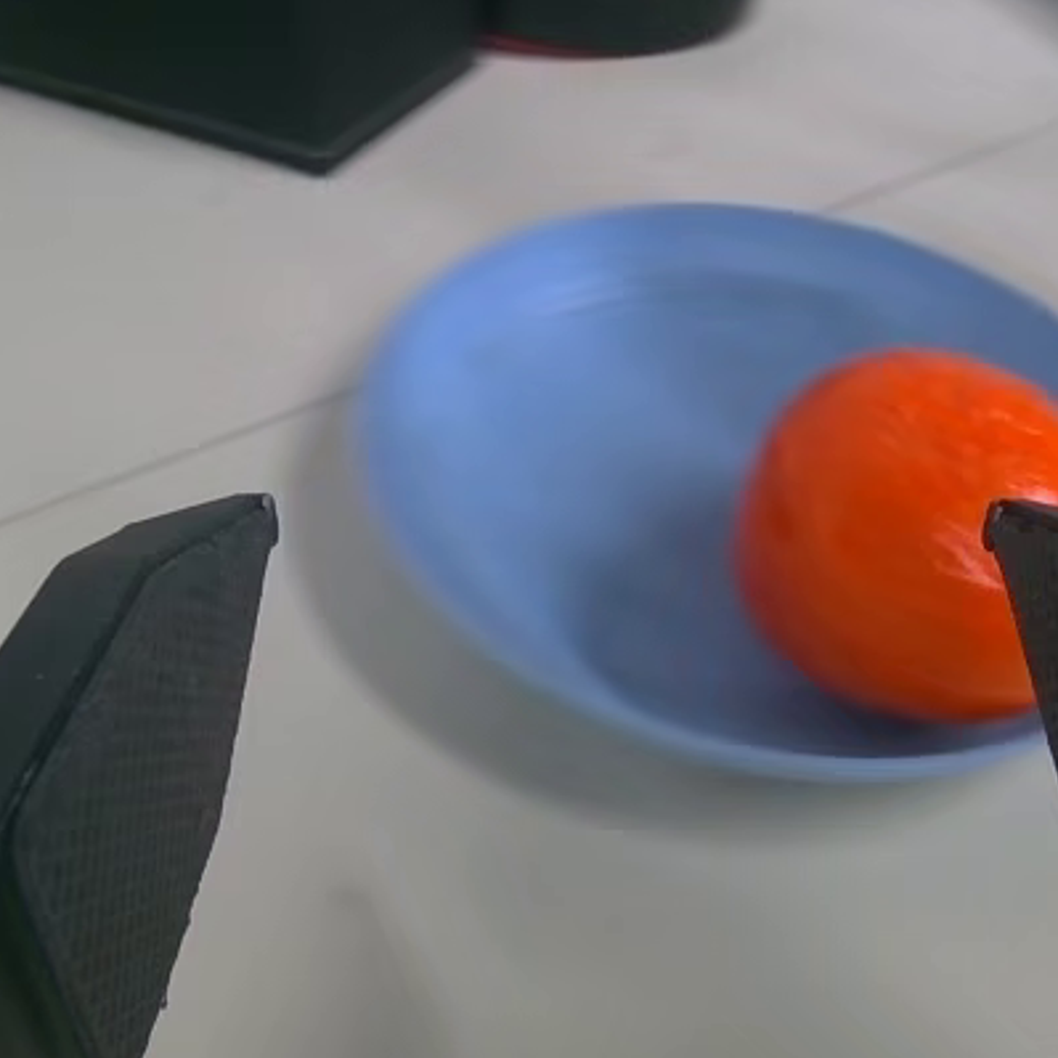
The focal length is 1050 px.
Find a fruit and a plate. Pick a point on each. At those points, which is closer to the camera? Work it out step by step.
Fruit: pixel (924, 531), depth ≈ 17.5 cm
Plate: pixel (539, 422), depth ≈ 26.7 cm
Compare the depths: 17.5 < 26.7
Closer to the camera: fruit
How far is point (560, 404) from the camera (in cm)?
27.3
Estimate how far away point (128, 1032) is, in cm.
6.9
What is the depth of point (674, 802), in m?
0.190
